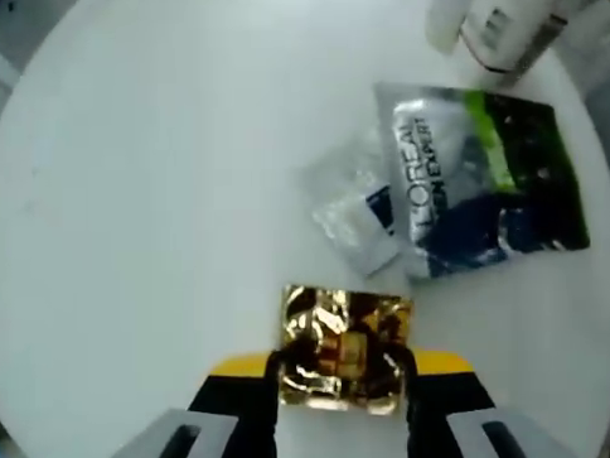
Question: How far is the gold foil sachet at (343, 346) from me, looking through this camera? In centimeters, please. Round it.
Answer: 11 cm

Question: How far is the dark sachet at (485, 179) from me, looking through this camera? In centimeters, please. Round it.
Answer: 13 cm

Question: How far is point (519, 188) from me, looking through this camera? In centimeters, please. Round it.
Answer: 12 cm

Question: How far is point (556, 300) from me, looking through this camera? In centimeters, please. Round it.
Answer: 11 cm

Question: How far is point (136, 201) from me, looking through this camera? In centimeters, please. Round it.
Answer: 15 cm

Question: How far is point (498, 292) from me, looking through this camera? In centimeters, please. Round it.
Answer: 12 cm

